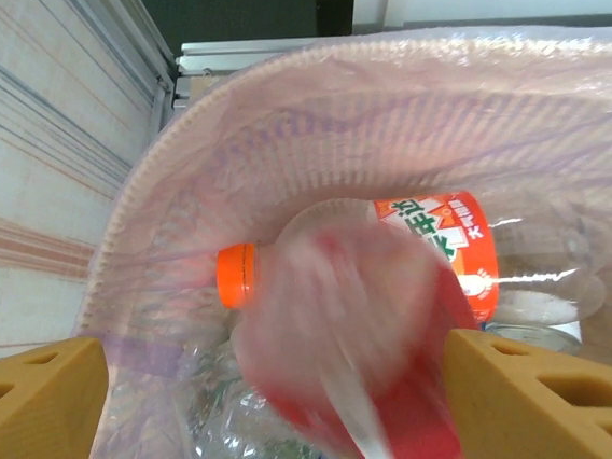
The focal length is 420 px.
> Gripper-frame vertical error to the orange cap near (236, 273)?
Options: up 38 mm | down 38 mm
down 38 mm
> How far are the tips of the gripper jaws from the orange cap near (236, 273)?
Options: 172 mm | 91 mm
91 mm
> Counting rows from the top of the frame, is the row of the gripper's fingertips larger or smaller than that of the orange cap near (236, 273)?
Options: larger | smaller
larger
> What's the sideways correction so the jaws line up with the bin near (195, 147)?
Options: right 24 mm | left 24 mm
left 24 mm
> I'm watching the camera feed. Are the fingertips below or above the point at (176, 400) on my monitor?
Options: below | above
above
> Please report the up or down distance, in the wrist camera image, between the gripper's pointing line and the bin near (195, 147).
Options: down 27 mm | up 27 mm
up 27 mm
